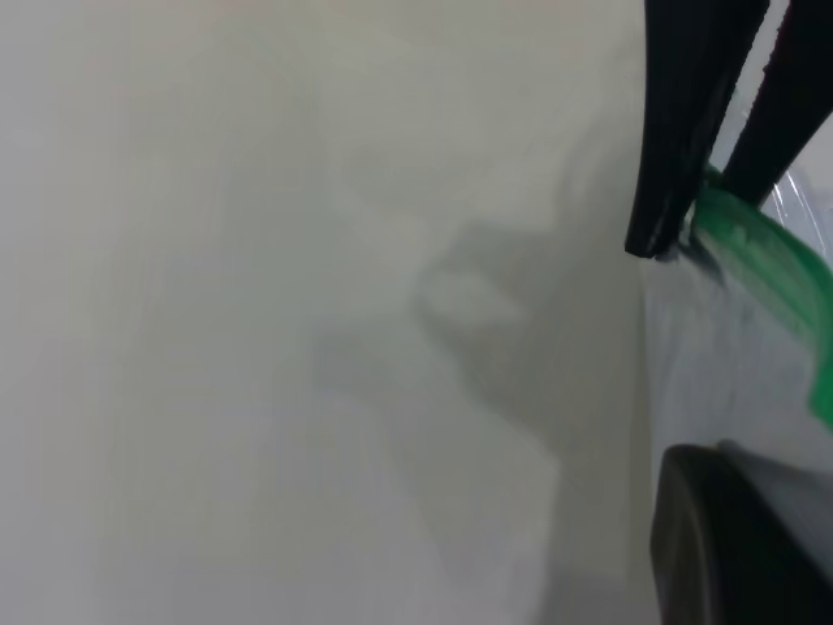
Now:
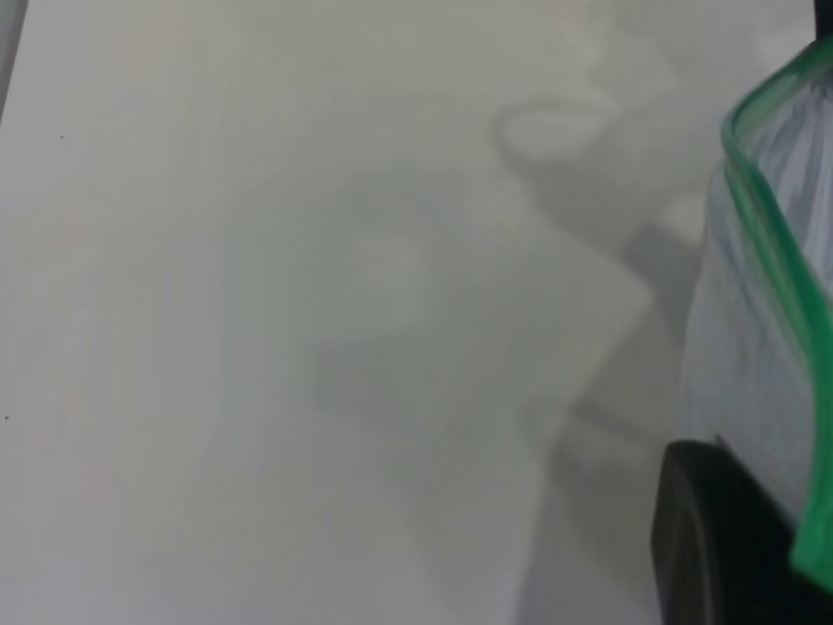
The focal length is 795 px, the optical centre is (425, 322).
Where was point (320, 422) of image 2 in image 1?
[294, 484]
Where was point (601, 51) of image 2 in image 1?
[550, 63]
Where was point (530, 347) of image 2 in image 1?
[502, 383]
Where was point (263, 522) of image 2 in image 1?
[244, 596]
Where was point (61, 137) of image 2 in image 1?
[5, 206]
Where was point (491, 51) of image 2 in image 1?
[437, 74]
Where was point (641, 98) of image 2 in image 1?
[593, 109]
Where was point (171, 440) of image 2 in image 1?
[142, 518]
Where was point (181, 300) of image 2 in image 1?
[141, 367]
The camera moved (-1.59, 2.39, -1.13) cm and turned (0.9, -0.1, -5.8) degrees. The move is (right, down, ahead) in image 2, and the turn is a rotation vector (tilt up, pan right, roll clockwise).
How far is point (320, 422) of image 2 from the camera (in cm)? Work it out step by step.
Match in image 1: (294, 484)
Lens distortion: small
Corrected for the turn = (294, 484) rotated by (-0.9, 0.1, 5.8) degrees = (279, 483)
Parallax in y = 483 - 422 = 61 px
Pixels from centre = 483 - 322 = 161 px
Depth = (focal length * move down - pixels from centre * move ahead) / parallax = (795 * 2.39 - 161 * (-1.13)) / 61 = (1900.05 - (-181.93)) / 61 = 2081.98 / 61 = 34.1 cm
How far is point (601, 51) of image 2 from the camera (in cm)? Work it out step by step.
Match in image 1: (550, 63)
Lens distortion: small
Corrected for the turn = (550, 63) rotated by (-0.9, 0.1, 5.8) degrees = (576, 91)
Parallax in y = 91 - 51 = 40 px
Pixels from centre = 91 - 322 = -231 px
Depth = (focal length * move down - pixels from centre * move ahead) / parallax = (795 * 2.39 - (-231) * (-1.13)) / 40 = (1900.05 - 261.03) / 40 = 1639.02 / 40 = 41.0 cm
